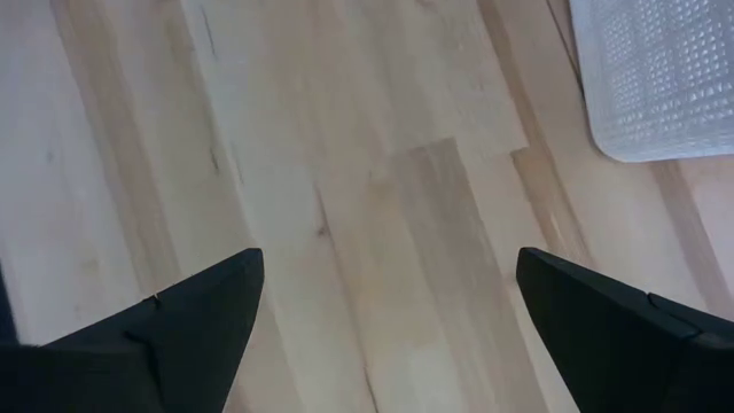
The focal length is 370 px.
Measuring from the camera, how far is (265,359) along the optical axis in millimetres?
212

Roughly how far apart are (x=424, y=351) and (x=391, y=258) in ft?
0.19

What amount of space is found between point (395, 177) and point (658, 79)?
0.447 ft

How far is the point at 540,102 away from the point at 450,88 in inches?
2.24

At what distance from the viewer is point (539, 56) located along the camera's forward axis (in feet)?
0.76

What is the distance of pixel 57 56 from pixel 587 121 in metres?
0.32

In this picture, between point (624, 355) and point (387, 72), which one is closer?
point (624, 355)

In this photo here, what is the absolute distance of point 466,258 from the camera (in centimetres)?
22.0

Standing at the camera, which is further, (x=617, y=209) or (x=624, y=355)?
(x=617, y=209)

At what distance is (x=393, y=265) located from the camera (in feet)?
0.72

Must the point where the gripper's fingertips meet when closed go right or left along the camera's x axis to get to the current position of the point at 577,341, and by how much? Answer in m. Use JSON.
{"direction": "right", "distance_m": 0.037}

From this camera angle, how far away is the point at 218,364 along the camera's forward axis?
0.261ft

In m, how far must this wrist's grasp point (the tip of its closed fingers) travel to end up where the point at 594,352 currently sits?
0.05

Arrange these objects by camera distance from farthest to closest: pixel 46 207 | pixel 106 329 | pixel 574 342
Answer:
1. pixel 46 207
2. pixel 574 342
3. pixel 106 329

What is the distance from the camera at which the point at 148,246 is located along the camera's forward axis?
0.700ft

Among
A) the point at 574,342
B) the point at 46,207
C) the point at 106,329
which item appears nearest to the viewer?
the point at 106,329

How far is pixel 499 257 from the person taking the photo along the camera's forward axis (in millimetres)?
221

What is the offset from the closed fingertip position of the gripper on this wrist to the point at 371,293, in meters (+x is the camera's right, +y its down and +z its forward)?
(-0.007, 0.031, 0.108)

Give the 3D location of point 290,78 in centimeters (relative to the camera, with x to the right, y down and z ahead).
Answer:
(-4.5, -7.7, 22.4)

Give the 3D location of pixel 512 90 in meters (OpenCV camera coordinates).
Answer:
(0.090, -0.072, 0.228)

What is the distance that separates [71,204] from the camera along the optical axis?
0.699 feet

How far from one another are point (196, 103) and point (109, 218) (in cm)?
8.3

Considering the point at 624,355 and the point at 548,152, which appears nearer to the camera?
the point at 624,355

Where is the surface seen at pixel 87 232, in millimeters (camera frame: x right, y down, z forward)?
(-160, 14, 212)

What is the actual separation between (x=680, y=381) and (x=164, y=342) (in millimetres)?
85

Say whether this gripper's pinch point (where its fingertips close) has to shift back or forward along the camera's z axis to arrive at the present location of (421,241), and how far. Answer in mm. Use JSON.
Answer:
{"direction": "forward", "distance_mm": 111}

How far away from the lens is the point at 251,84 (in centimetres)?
22.2
